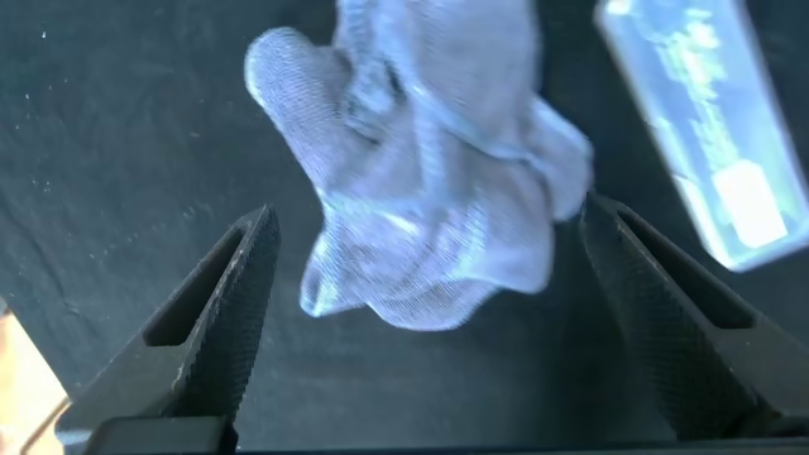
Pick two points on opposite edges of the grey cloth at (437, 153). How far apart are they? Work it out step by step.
Physical size: about 10.4 cm
Opposite edges: (314, 184), (567, 122)
Size in pixels = sqrt((567 - 314)^2 + (184 - 122)^2) = 260 px
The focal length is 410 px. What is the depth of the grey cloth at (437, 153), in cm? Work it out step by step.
Depth = focal length * physical size / size in pixels = 410 * 10.4 / 260 = 16.4 cm
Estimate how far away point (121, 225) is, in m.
0.213
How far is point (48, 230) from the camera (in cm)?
22.0
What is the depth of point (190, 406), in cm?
6.8
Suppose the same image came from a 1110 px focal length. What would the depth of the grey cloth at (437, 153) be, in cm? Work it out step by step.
Depth = focal length * physical size / size in pixels = 1110 * 10.4 / 260 = 44.4 cm
